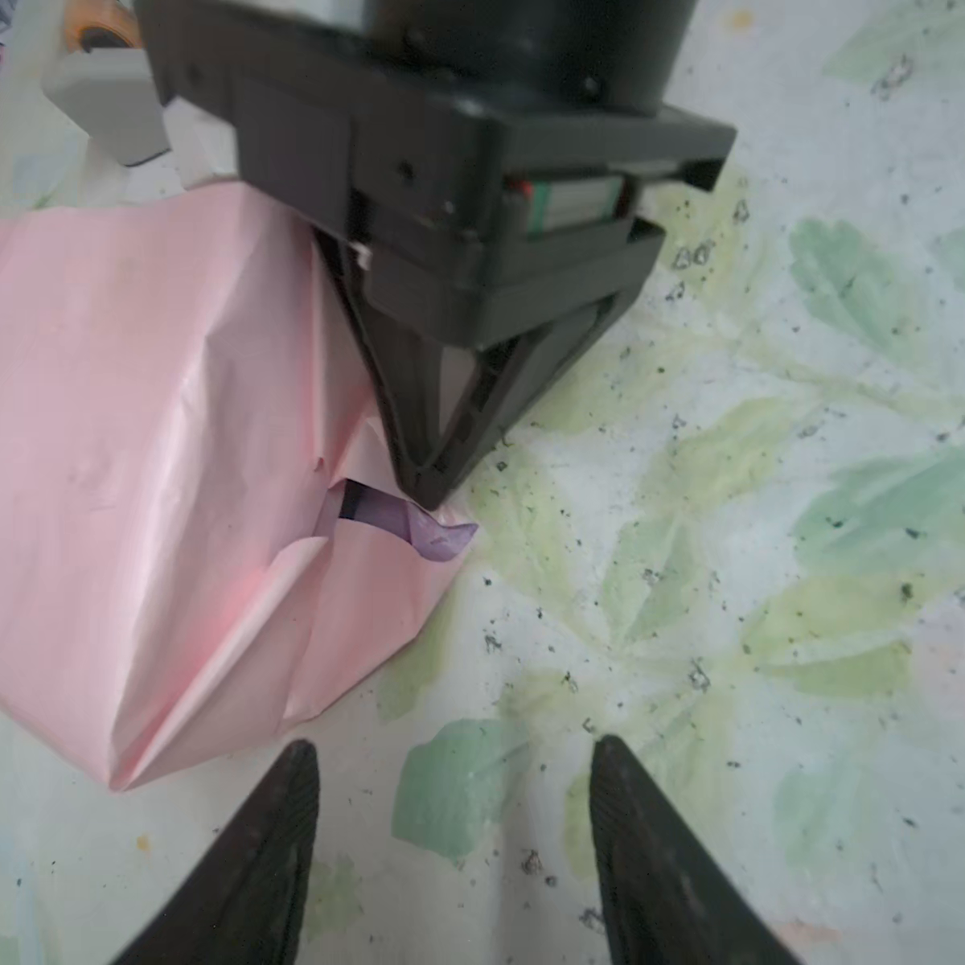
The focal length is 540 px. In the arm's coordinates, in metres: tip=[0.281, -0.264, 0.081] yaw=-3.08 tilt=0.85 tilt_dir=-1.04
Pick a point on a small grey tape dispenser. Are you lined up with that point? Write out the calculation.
Small grey tape dispenser: pixel (104, 109)
Where the gripper would land if lowered vertically: (565, 718)
Error right in the picture: about -0.224 m
Error up in the picture: about 0.274 m
Picture right, in the arm's axes = (cos(yaw), sin(yaw)) = (cos(-3.08), sin(-3.08)) = (-0.998, -0.062)
Picture up, in the arm's axes = (-sin(yaw), cos(yaw)) = (0.062, -0.998)
Move = error right * picture right + error up * picture up = -0.224 * (-0.998, -0.062) + 0.274 * (0.062, -0.998) = (0.241, -0.260) m
Goal = tip + move = (0.281, -0.264) + (0.241, -0.260) = (0.522, -0.524) m
Length of the move = sqrt(0.241^2 + (-0.260)^2) = 0.355 m
Lined up (within 0.02 m)? 0.355 >= 0.02, so no
